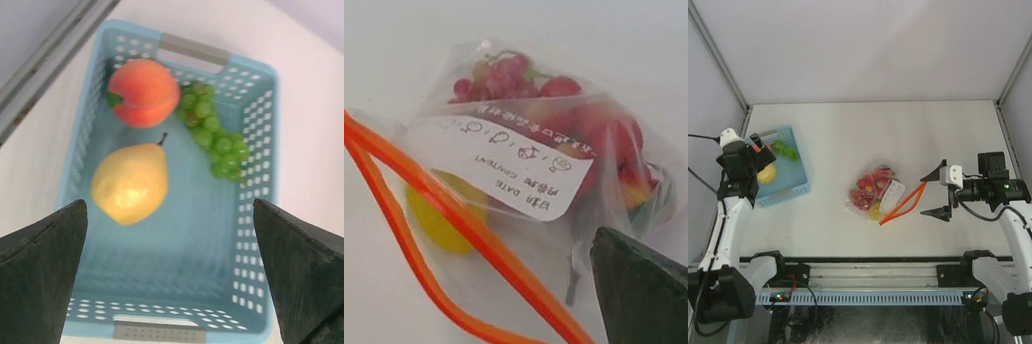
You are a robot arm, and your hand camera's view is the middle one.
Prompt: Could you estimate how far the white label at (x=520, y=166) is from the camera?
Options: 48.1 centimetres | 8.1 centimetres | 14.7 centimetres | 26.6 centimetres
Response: 26.6 centimetres

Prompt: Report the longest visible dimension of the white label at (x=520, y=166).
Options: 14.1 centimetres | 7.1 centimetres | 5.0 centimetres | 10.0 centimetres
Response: 10.0 centimetres

